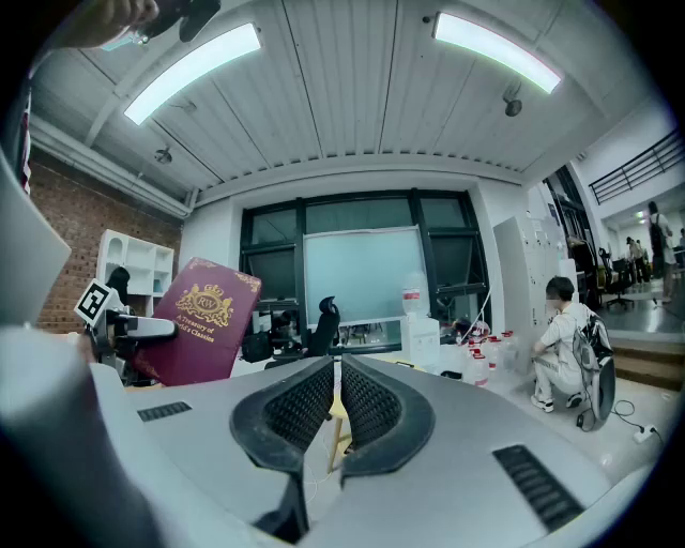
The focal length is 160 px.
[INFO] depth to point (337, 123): 1.3 m
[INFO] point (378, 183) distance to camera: 1.9 m
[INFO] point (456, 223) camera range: 2.1 m
